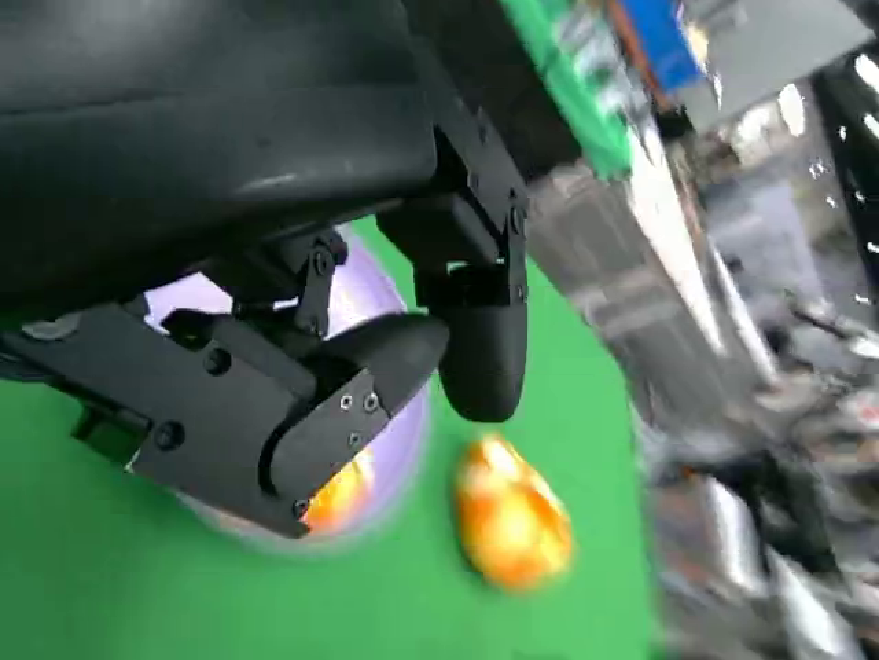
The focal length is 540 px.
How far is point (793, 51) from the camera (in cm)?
146.4
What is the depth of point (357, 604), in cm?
27.6
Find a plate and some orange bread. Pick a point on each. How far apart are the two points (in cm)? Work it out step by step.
Plate: at (401, 437), depth ≈ 34.1 cm
Orange bread: at (511, 523), depth ≈ 34.2 cm
Gap in the image plane ≈ 8.8 cm
Depth gap = 34.2 - 34.1 = 0.1 cm
Distance = √(gap in the image plane² + depth gap²) = √(8.8² + 0.1²) = 8.8 cm
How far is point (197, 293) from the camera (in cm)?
27.6
